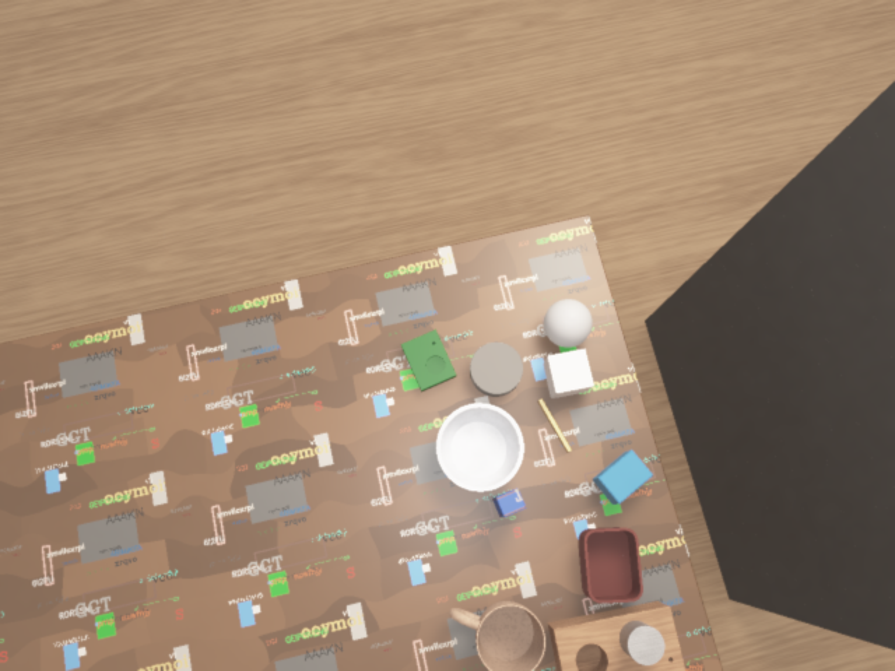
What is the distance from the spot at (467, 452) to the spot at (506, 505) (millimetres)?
99
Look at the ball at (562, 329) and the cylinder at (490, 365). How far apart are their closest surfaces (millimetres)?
40
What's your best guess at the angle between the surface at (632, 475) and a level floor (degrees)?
0
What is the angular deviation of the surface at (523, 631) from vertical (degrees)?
90
